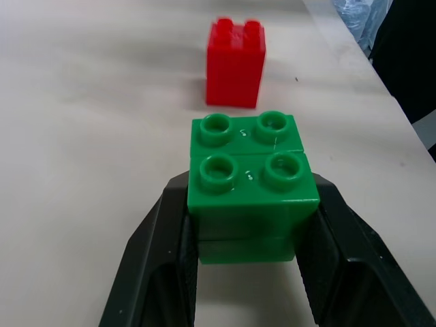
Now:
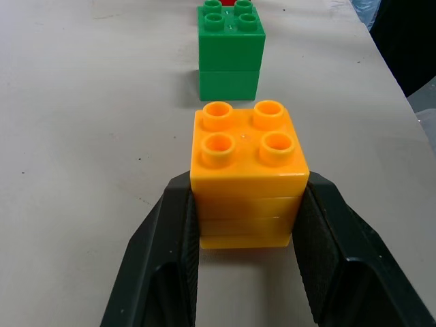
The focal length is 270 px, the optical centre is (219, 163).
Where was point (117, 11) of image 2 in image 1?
[89, 93]
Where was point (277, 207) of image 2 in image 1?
moved
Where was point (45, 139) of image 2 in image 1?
out of view
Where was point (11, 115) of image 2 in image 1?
out of view
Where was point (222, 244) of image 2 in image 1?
moved
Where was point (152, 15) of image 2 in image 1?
[134, 97]
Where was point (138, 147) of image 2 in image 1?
out of view
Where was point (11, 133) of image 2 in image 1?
out of view
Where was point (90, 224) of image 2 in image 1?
out of view
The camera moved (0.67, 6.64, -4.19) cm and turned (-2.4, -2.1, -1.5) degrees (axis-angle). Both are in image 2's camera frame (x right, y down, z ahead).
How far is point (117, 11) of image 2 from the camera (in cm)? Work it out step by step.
In image 1: (89, 93)
Lens distortion: small
Without the rotation = (89, 93) rotated by (2.4, 2.1, 1.5) degrees = (102, 79)
Disparity in y = 79 - 11 = 68 px
Pixels from centre = 79 - 163 = -84 px
Depth = (focal length · move down - pixels from centre · move ahead) / disparity = (270 · 6.64 - (-84) · (-4.19)) / 68 = (1792.8 - 351.96) / 68 = 1440.84 / 68 = 21.2 cm
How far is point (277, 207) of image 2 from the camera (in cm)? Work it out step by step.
In image 1: it moved, so can't triangulate
Depth ≈ 8.1 cm
